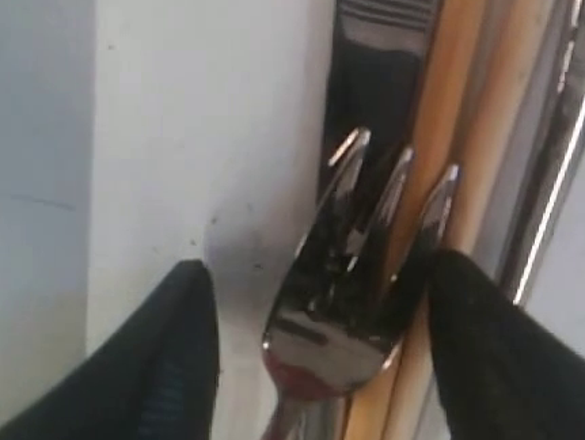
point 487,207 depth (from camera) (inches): 4.7
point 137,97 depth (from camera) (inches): 4.5
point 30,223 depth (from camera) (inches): 4.9
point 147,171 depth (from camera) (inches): 4.7
